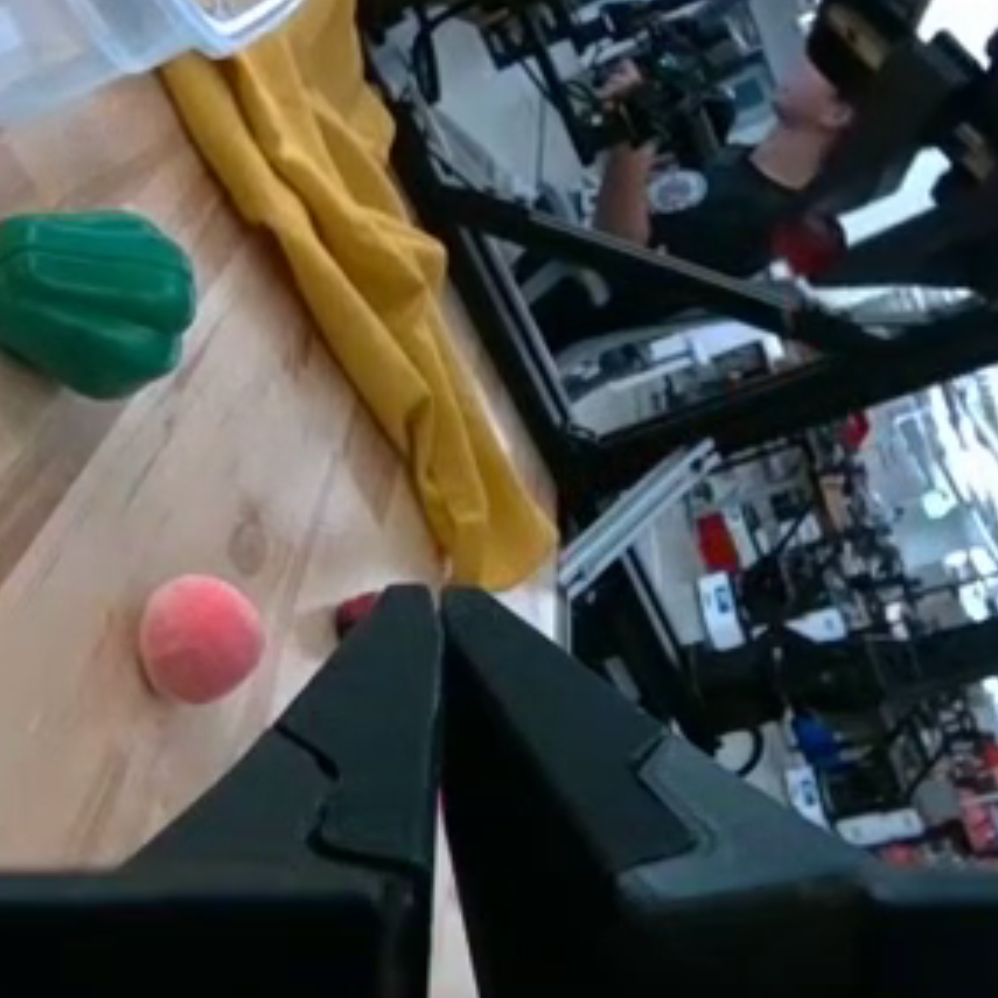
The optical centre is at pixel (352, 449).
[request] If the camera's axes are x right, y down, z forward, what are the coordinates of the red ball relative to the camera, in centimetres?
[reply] (-4.1, 4.7, 30.1)
